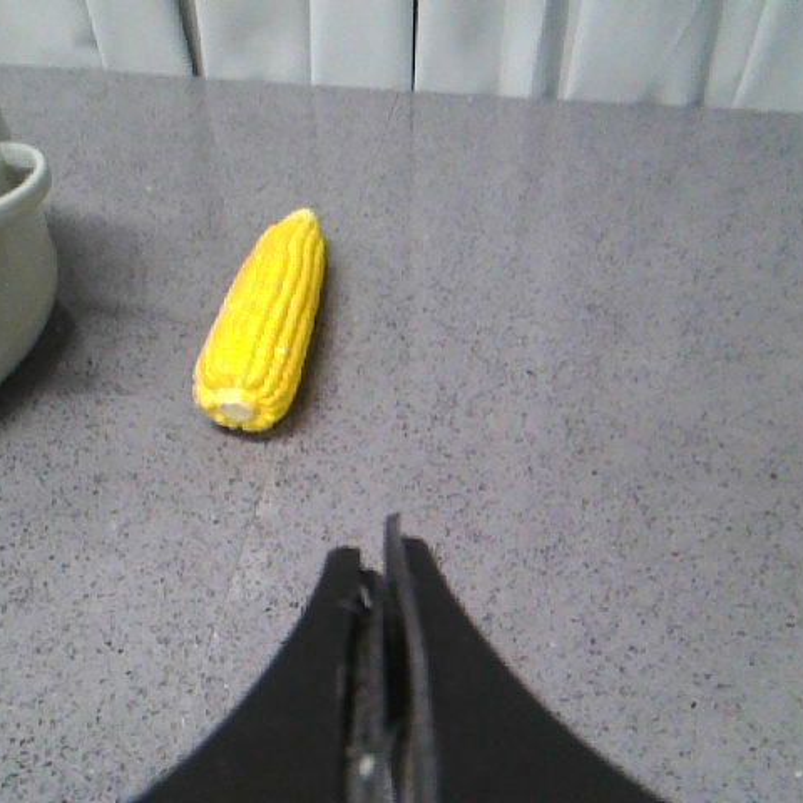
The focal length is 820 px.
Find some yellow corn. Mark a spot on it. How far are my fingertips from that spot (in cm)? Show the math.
Where the fingertips would meet: pixel (385, 608), depth ≈ 11.7 cm
Yellow corn: pixel (248, 368), depth ≈ 38.9 cm
Forward = object depth - fingertip depth = 38.9 - 11.7 = 27.2 cm
Right of the fingertips ≈ -5.8 cm
Down from the fingertips ≈ -3.8 cm
Distance = √(forward² + right² + down²) = √(27.2² + (-5.8)² + (-3.8)²) = 28.1 cm
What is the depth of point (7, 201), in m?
0.35
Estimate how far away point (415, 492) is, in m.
0.39
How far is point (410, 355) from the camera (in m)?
0.46
